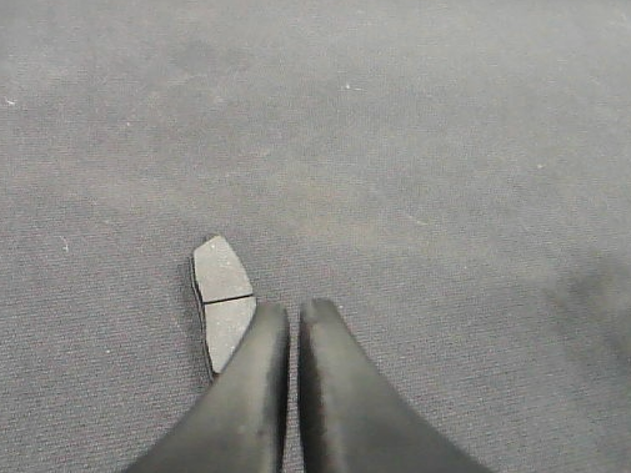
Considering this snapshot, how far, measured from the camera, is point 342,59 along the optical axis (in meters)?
0.57

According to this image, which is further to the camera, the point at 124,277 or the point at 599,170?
the point at 599,170

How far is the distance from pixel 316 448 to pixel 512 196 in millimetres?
450

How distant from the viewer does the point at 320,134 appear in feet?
1.67

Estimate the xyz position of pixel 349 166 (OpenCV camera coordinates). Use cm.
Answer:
(2.7, -5.6, 49.3)

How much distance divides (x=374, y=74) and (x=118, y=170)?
25.8 cm

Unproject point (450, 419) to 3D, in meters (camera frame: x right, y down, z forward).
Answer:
(0.081, 0.110, 0.388)

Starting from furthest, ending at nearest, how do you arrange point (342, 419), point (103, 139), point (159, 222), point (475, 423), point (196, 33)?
point (196, 33)
point (103, 139)
point (159, 222)
point (475, 423)
point (342, 419)

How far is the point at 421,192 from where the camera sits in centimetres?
49.2

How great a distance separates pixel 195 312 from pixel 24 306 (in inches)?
3.97

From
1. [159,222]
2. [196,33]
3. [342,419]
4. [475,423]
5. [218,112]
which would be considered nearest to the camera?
[342,419]

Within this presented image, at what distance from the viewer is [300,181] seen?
472 millimetres

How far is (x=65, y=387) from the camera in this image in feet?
1.14

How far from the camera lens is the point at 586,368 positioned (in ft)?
1.41

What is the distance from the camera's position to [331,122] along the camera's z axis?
20.42 inches

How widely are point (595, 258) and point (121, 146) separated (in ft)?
1.22

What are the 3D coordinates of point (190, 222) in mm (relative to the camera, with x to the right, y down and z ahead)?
(-87, -10, 428)

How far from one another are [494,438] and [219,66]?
36.1 centimetres

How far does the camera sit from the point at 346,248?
445 millimetres

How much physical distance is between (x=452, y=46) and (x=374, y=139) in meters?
0.18

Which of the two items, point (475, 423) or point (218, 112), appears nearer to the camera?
point (475, 423)

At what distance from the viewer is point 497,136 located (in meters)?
0.55

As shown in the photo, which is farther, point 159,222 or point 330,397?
point 159,222
